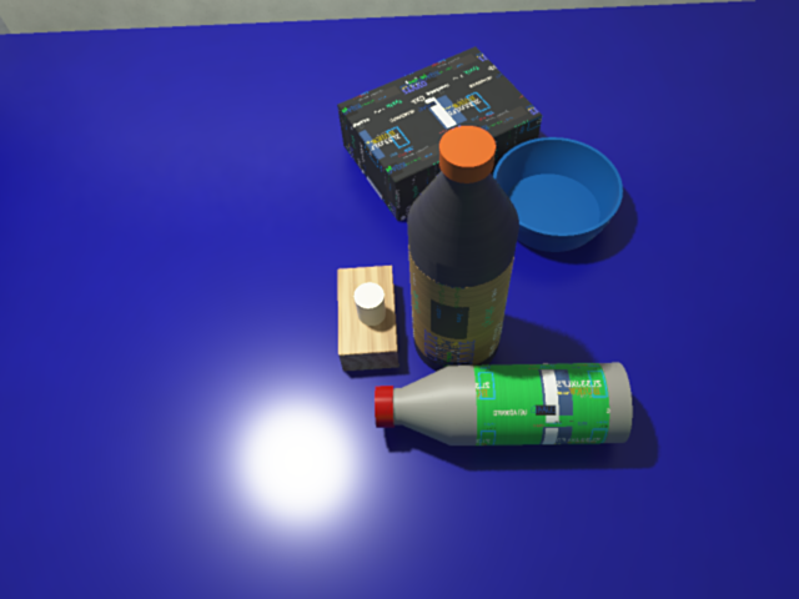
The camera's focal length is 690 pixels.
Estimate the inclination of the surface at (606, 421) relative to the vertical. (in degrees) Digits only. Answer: 41
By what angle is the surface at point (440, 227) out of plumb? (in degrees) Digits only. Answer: 26
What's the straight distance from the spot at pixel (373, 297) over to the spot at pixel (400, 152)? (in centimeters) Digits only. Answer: 14.8
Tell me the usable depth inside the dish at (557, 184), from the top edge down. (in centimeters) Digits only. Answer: 3.5
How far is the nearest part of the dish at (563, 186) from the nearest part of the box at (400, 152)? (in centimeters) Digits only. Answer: 0.6
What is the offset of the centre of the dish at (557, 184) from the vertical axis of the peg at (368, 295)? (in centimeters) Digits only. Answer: 19.7
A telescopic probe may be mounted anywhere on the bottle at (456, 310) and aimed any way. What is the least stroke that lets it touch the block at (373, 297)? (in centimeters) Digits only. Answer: 1.3
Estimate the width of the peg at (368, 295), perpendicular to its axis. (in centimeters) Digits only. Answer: 2.2
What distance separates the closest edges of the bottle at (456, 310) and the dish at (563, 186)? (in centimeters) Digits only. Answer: 6.6
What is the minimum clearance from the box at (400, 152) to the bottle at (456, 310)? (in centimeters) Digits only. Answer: 9.3
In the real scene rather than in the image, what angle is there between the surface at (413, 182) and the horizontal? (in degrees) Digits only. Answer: 90
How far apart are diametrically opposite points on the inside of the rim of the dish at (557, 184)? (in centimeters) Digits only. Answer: 10.4
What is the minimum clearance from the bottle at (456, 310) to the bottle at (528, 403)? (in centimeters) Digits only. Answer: 0.8
